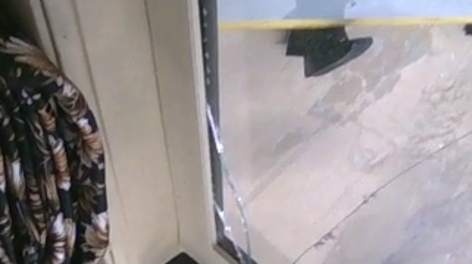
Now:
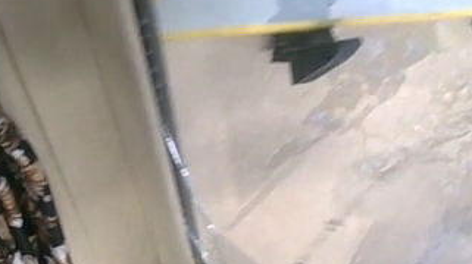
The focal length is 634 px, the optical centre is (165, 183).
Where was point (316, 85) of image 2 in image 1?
[323, 80]
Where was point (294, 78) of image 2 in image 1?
[307, 72]
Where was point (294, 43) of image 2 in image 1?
[310, 39]
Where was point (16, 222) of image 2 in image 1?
[65, 184]
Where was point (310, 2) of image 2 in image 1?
[329, 2]
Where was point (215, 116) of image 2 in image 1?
[230, 103]
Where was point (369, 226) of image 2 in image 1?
[355, 215]
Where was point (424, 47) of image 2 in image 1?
[419, 49]
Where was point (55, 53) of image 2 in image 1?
[117, 35]
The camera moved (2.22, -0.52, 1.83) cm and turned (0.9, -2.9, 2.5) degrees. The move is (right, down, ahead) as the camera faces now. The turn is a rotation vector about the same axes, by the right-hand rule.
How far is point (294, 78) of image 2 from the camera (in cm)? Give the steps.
In image 1: (307, 72)
Lens distortion: small
With the camera's turn undone = (307, 72) rotated by (-0.9, 2.9, -2.5) degrees = (336, 74)
Shift in x = 336 - 294 = 42 px
Pixels from centre = 336 - 165 = 171 px
Depth = (focal length * move right - pixels from centre * move ahead) / shift = (634 * 2.22 - 171 * 1.83) / 42 = (1407.48 - 312.93) / 42 = 1094.55 / 42 = 26.1 cm
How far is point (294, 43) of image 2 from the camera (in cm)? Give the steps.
In image 1: (310, 39)
Lens distortion: small
With the camera's turn undone = (310, 39) rotated by (-0.9, 2.9, -2.5) degrees = (337, 41)
Shift in x = 337 - 294 = 43 px
Pixels from centre = 337 - 165 = 172 px
Depth = (focal length * move right - pixels from centre * move ahead) / shift = (634 * 2.22 - 172 * 1.83) / 43 = (1407.48 - 314.76) / 43 = 1092.72 / 43 = 25.4 cm
